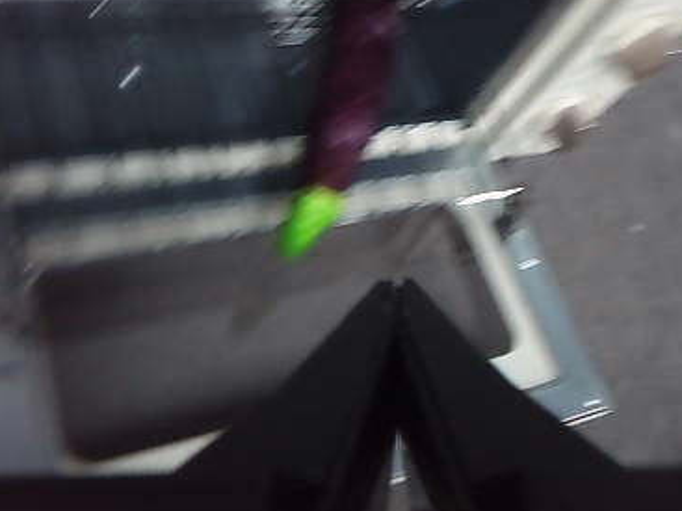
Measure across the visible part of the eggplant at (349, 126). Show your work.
Actual size ≈ 2.8 cm
Endpoints: (314, 117), (373, 132)
Size in pixels = √((373 − 314)² + (132 − 117)²) = 61 px
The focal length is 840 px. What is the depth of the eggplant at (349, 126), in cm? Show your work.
Distance = focal length × actual size / size in pixels = 840 × 2.8 / 61 = 38.6 cm
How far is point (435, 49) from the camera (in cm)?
51.4
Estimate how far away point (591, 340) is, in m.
0.51
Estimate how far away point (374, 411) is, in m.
0.10
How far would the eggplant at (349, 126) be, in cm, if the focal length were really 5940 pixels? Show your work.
Distance = focal length × actual size / size in pixels = 5940 × 2.8 / 61 = 272.7 cm
